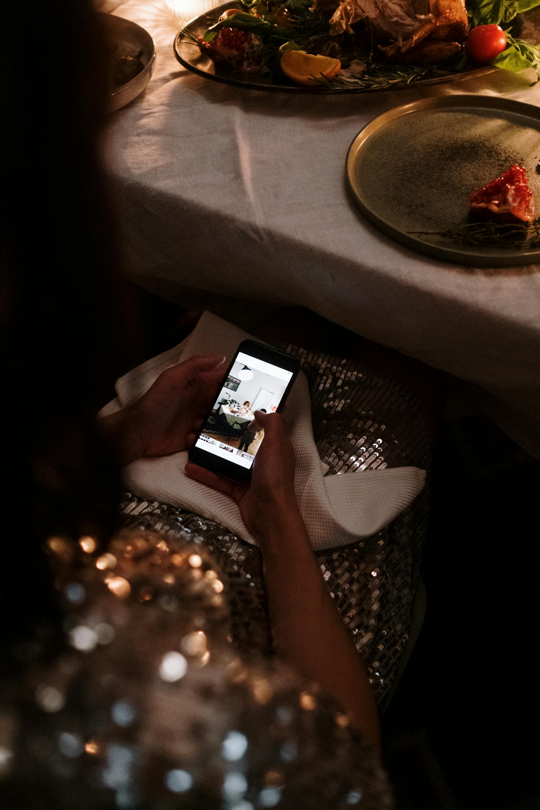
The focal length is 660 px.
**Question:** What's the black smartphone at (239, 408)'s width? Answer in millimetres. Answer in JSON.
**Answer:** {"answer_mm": 63}

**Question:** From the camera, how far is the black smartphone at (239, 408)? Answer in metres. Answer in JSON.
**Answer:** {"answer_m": 0.677}

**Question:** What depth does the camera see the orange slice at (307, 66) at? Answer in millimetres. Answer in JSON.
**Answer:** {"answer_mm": 680}

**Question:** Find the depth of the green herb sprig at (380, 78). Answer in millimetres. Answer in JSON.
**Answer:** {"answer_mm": 677}

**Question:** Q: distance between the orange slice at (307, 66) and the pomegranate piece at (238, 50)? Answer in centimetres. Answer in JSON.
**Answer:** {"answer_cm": 8.5}

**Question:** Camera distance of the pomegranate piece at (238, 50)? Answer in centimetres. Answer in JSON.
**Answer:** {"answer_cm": 71.0}

